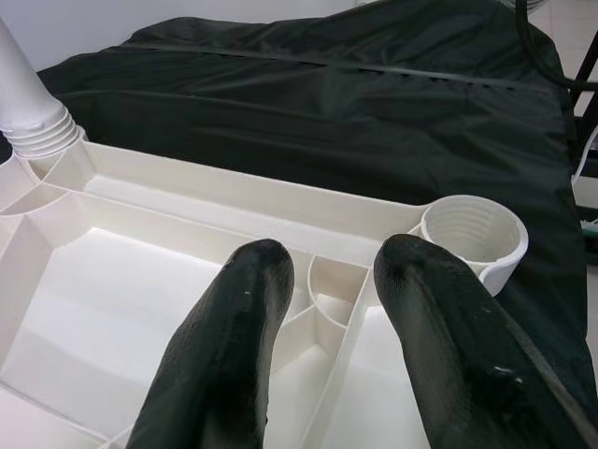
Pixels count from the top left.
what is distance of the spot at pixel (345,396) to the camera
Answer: 188mm.
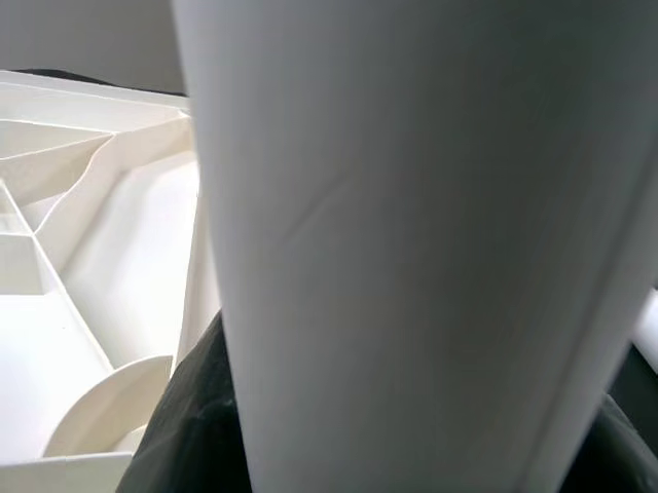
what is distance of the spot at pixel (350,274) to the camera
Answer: 56mm.
